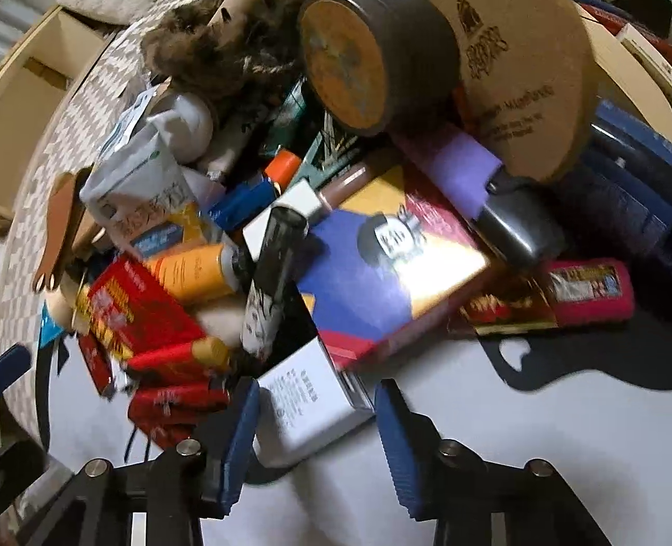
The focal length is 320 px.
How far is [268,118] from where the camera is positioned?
202 mm

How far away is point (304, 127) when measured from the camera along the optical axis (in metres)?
0.18

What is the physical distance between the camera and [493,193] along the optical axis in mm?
85

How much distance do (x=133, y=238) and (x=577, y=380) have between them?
0.22 meters

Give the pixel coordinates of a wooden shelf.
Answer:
(4, 120)

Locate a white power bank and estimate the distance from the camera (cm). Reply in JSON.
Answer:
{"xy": [311, 406], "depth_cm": 10.7}

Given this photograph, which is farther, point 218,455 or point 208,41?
point 208,41

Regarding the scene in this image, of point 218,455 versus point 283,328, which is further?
point 283,328

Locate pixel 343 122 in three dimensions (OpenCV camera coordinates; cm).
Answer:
(0.3, -5.7, 11.1)

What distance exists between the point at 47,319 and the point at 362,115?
35.8 cm

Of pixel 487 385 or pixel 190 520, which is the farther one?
pixel 487 385

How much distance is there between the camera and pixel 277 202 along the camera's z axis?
0.442 ft

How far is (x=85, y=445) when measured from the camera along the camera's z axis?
189 mm

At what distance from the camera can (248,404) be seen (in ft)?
0.31

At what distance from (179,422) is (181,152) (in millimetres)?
155

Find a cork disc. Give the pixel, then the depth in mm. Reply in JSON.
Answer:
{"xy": [518, 63], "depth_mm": 69}

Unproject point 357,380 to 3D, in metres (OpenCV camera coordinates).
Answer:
(0.008, 0.041, 0.116)

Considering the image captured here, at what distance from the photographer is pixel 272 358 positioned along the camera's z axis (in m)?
0.14

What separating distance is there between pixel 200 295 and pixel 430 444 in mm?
116

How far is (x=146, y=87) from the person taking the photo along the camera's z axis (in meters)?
0.17
